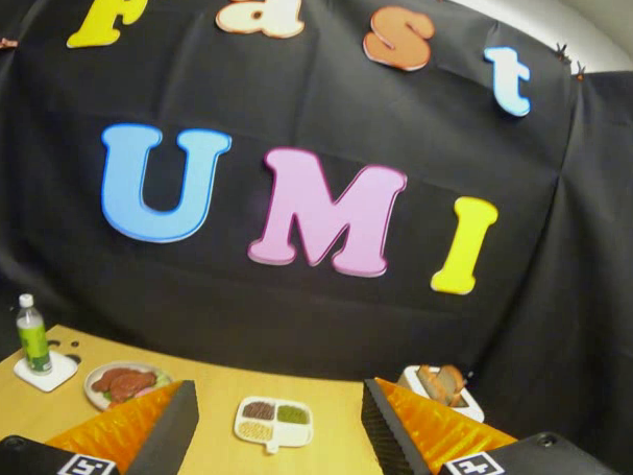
- I want to know how far the spot at pixel (x=237, y=381) is from the camera. Reply in plain English.
- It's 760 mm away.
- Depth reading at the bottle at (x=32, y=336)? Reply in plain English.
- Roughly 510 mm from the viewpoint.
- Distance of the bottle at (x=32, y=336) relative to the spot at pixel (x=446, y=210)? Reply in plain English.
- They're about 1061 mm apart.
- What's the distance to the spot at pixel (x=65, y=412) from the camera position? Reply in plain English.
- The depth is 451 mm.
- Is the spot at pixel (x=446, y=210) at less than 700 mm from the camera? (Y/N)
- N
- Find the depth of the spot at pixel (x=54, y=204). Reply in plain English.
- It's about 743 mm away.
- What's the range from the camera to the spot at pixel (x=78, y=25)? Reply in plain English.
- Roughly 655 mm.
- Find the real distance, not the image one, between the spot at pixel (x=65, y=412) and the spot at pixel (x=78, y=25). Reply in plain English.
- It's about 1208 mm.
